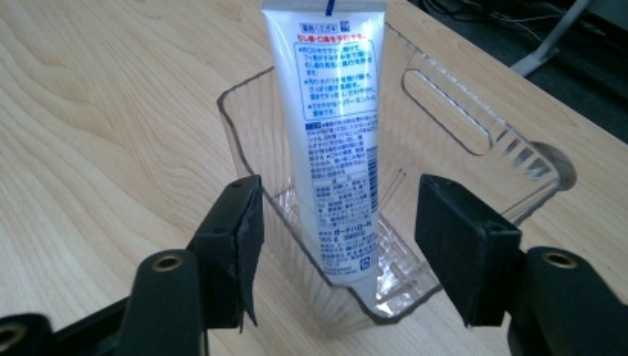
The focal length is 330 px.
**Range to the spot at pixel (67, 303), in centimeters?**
Around 18.6 centimeters.

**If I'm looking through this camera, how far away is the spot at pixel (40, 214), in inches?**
Around 8.2 inches.

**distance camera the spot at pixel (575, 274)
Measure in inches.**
Around 2.4 inches.

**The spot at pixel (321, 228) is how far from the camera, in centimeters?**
Around 15.3 centimeters.

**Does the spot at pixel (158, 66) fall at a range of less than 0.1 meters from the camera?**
No.

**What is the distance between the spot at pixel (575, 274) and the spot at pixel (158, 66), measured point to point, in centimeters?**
Around 31.3 centimeters.

